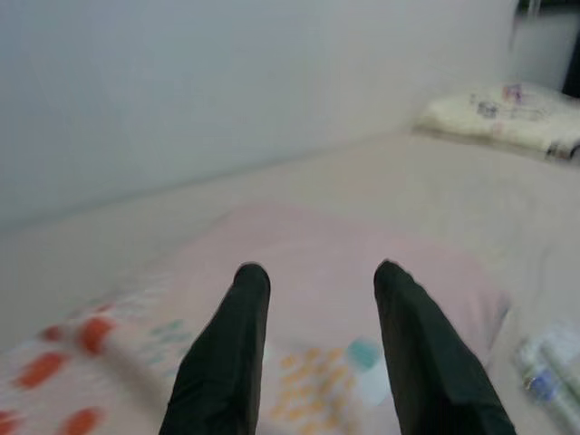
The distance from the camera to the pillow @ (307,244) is 0.341 metres.
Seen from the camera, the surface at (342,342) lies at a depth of 0.245 metres.
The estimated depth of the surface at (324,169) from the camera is 0.839 metres.
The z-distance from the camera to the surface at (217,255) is 0.345 metres.
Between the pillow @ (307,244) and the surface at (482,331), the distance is 0.158 metres.
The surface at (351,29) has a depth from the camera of 0.888 metres.
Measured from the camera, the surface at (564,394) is 0.322 metres away.
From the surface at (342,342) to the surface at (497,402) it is 0.190 metres.
